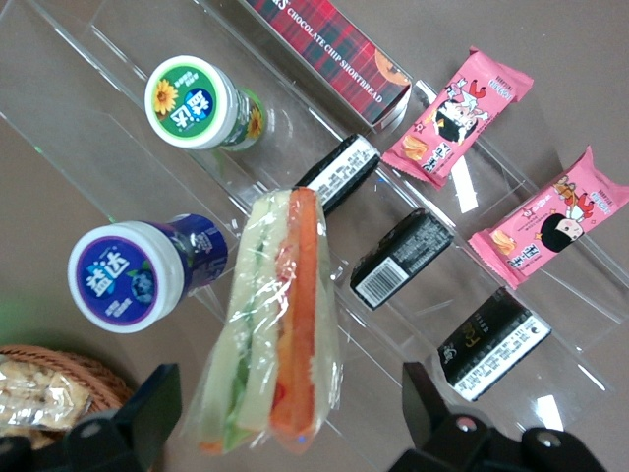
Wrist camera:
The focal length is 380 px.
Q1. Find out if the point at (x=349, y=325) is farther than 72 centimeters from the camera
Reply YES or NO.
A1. NO

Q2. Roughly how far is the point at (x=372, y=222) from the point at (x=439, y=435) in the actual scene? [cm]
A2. 30.5 centimeters

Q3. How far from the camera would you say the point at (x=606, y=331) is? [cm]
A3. 37.3 centimeters

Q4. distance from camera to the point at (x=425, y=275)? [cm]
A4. 39.1 centimeters

